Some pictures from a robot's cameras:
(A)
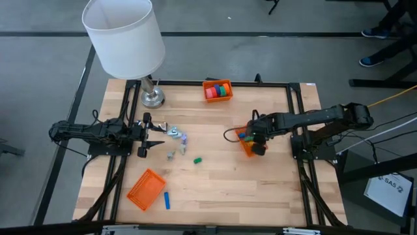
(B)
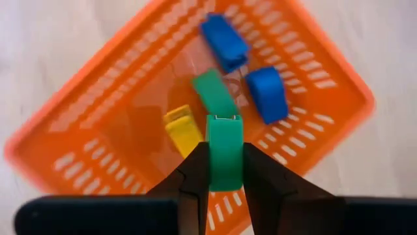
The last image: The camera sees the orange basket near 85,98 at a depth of 0.114 m.
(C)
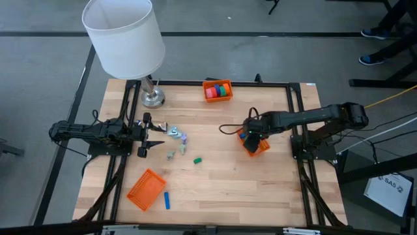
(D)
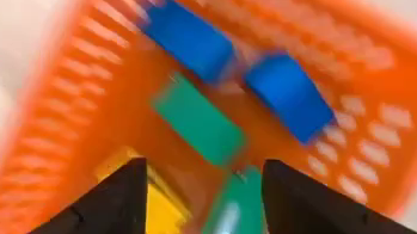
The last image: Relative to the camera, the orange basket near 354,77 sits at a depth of 0.157 m.
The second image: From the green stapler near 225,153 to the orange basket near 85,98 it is 0.081 m.
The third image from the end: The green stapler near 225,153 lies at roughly 0.096 m from the camera.
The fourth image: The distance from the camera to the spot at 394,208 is 0.127 m.
